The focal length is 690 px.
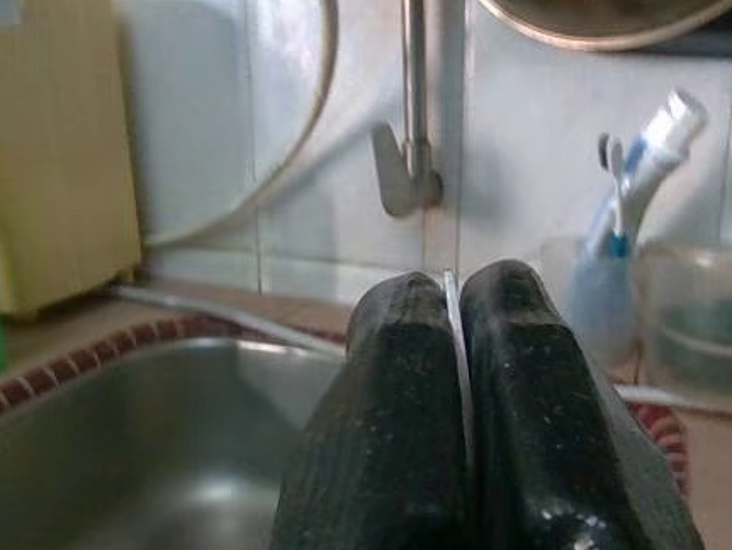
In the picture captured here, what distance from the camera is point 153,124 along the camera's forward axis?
63.8cm

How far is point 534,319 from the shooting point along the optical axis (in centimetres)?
7.6

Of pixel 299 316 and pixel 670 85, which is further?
pixel 299 316

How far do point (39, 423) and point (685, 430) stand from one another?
410 millimetres

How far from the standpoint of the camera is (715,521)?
0.30 m

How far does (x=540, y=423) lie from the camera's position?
2.38 inches

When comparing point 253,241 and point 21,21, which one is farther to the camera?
point 253,241

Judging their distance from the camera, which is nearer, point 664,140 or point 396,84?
point 664,140

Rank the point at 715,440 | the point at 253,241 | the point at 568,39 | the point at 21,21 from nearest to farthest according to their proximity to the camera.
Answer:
the point at 715,440 → the point at 568,39 → the point at 21,21 → the point at 253,241

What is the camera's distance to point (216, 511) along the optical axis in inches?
21.95

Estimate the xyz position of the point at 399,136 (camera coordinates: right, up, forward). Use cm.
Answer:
(2.7, 11.1, 54.1)

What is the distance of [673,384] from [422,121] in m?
0.25

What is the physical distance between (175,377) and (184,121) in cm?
23.4

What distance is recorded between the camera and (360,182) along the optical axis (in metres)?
0.57

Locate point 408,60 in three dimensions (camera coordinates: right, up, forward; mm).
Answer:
(31, 157, 492)

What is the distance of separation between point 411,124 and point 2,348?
0.33m

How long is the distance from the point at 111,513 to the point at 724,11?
21.25 inches

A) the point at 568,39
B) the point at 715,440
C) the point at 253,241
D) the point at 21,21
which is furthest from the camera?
the point at 253,241

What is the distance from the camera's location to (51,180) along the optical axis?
0.54 metres

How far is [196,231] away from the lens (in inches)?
25.27

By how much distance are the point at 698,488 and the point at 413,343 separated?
0.32m

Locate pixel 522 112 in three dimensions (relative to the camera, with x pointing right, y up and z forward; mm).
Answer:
(115, 120, 498)

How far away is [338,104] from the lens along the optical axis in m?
0.56
